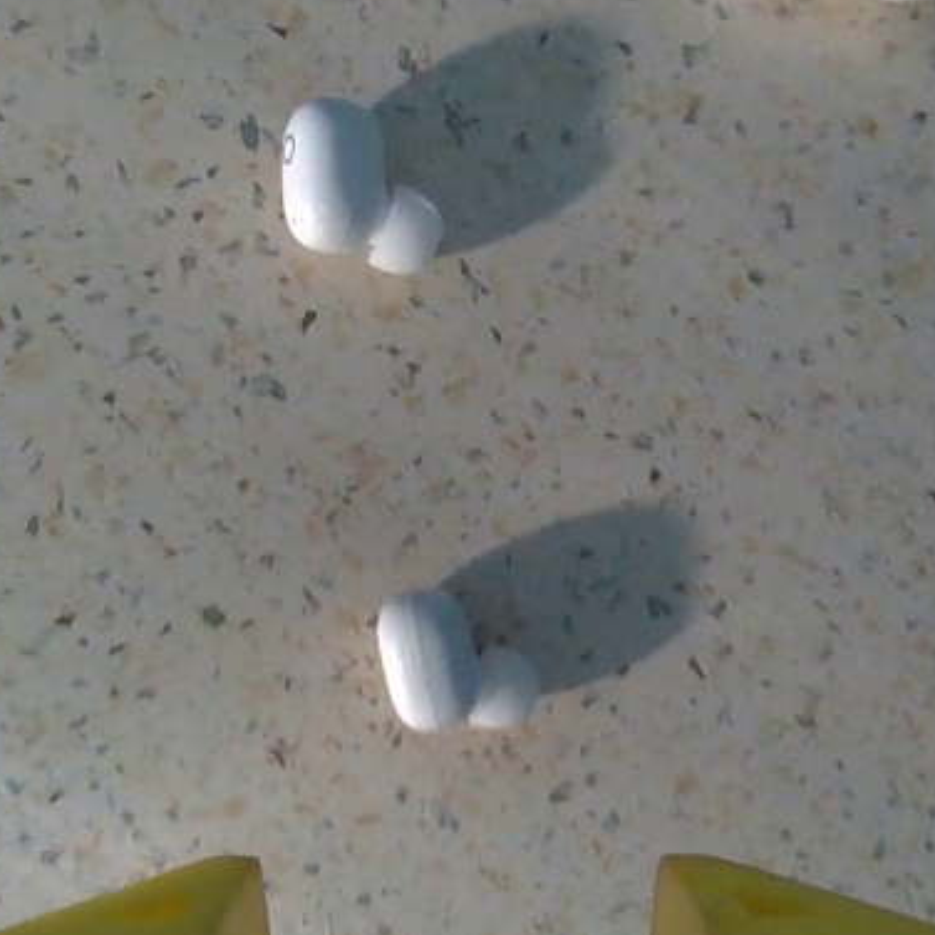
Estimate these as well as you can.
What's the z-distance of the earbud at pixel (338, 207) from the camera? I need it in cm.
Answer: 13.6 cm
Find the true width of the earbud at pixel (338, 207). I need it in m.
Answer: 0.016 m
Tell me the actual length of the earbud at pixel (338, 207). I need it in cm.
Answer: 2.6 cm
